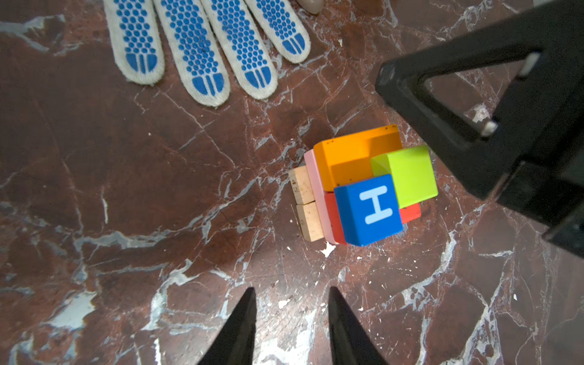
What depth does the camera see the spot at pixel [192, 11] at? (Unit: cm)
13.6
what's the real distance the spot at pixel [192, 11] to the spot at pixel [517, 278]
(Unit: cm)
39.8
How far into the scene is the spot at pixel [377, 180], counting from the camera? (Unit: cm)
10.9
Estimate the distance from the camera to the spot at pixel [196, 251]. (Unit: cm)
13.3
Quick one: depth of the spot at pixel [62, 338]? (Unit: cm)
10.9
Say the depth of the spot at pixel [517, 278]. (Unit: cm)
23.3
